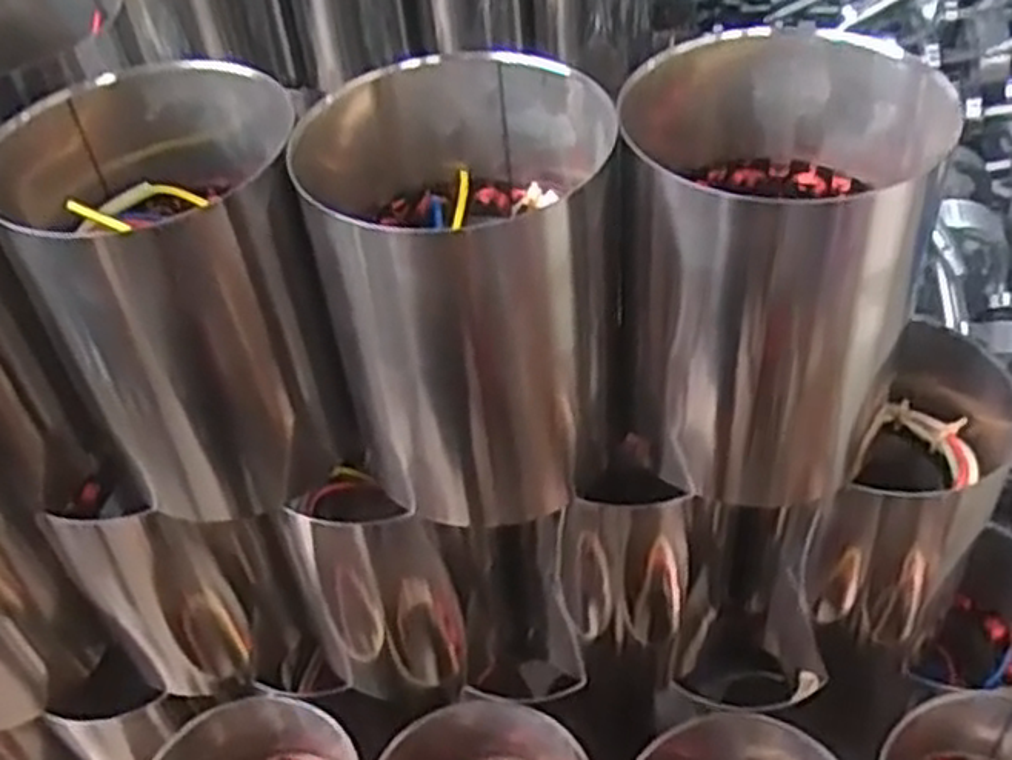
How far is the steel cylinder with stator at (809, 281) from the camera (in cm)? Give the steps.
Edge pixels: (788, 26), (788, 506)
Physical size ≈ 20.8 cm
Size in the image = 506 − 26 = 480 px
Focal length ≈ 1030 px
Distance = focal length × physical size ÷ size in the image = 1030 × 20.8 ÷ 480 = 44.6 cm
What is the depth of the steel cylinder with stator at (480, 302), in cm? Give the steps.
Edge pixels: (450, 53), (450, 527)
Physical size ≈ 20.9 cm
Size in the image = 527 − 53 = 474 px
Distance = focal length × physical size ÷ size in the image = 1030 × 20.9 ÷ 474 = 45.4 cm
